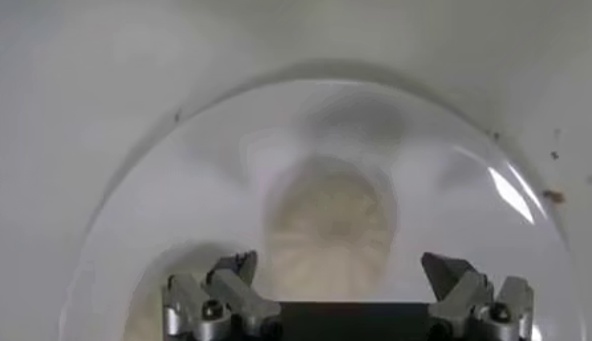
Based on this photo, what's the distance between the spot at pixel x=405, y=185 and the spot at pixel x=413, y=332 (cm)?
15 cm
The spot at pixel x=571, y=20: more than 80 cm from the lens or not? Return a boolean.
false
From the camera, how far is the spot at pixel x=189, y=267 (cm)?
28 cm
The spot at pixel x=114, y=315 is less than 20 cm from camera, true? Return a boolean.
false
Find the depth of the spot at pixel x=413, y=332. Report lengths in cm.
15 cm
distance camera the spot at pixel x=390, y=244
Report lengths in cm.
29 cm
